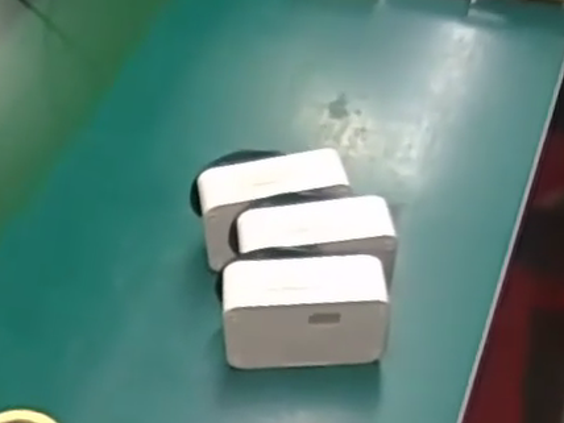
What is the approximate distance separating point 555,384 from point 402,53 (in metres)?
0.746

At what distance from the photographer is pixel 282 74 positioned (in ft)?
3.130

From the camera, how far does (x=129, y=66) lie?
969 mm

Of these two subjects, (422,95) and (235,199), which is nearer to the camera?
(235,199)

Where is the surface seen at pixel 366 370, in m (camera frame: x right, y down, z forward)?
(0.070, 0.132, 0.724)

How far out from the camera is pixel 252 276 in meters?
0.670

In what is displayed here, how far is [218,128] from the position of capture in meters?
0.903

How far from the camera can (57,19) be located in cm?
100.7

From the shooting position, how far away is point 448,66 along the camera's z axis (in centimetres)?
92.9

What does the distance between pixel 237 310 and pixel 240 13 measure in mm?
462

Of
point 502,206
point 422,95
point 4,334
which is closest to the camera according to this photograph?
point 4,334

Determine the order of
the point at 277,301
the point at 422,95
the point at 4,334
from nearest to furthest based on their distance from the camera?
the point at 277,301
the point at 4,334
the point at 422,95

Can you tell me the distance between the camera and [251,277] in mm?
669

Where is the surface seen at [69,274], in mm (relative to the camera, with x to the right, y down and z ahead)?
(-191, 57, 768)

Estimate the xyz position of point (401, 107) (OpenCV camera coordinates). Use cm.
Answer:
(12.4, -10.8, 89.4)

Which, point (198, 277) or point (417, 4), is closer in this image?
point (198, 277)

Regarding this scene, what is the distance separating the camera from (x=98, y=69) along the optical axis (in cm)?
96.4

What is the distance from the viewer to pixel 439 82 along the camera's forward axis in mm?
923

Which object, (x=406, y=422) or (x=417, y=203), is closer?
(x=406, y=422)

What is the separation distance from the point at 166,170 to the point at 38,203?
12.9 centimetres

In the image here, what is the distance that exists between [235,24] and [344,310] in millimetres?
455

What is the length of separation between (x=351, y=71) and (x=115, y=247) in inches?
13.25

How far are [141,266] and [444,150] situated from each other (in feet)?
1.038
